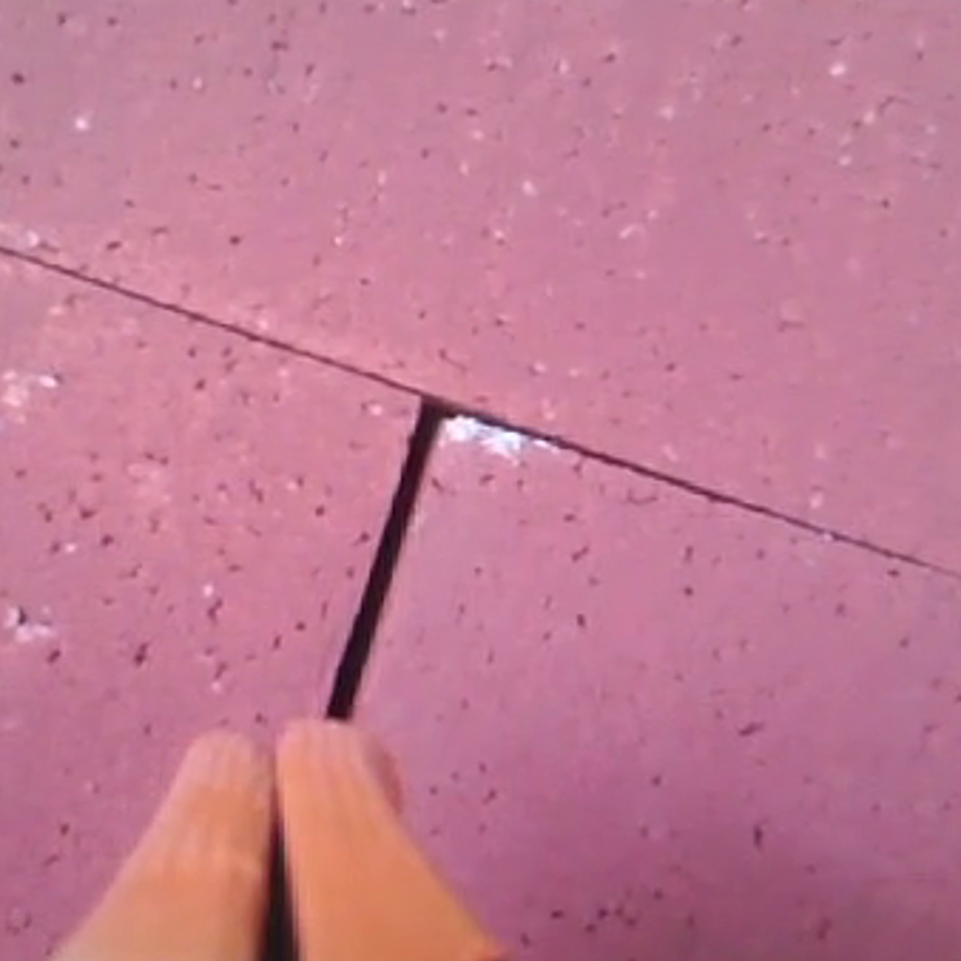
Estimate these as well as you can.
**If you want to line up with the speckled brick seen at (x=820, y=820), is it a left or a right move?**
Right.

**How far forward must the end effector still travel before its fingertips come level with the speckled brick seen at (x=820, y=820)? Report lengths in metres.**
0.058 m.

